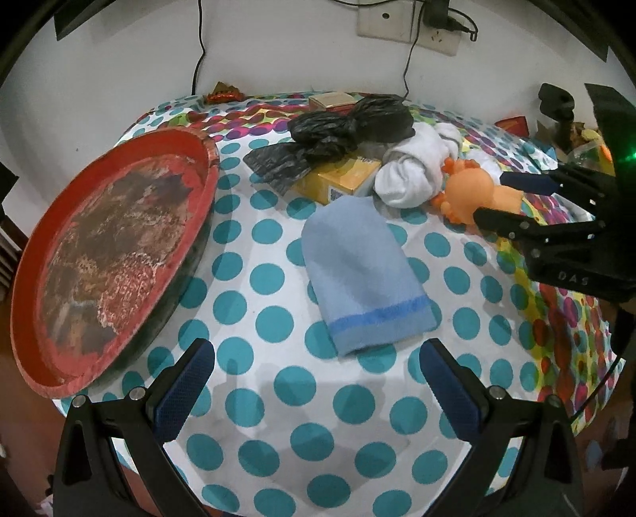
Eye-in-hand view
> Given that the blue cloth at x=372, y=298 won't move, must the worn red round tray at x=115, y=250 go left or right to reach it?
right
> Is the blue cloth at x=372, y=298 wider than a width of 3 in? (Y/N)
N.
